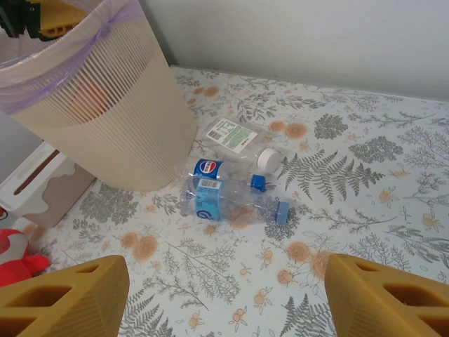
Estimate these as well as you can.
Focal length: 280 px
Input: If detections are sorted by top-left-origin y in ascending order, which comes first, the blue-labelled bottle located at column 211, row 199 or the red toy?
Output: the blue-labelled bottle
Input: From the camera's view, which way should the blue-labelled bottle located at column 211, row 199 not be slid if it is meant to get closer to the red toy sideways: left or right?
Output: right
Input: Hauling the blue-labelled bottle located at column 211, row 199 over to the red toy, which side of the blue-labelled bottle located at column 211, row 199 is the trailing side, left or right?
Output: right
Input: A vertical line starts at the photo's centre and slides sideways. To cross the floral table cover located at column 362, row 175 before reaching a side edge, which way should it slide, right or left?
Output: right
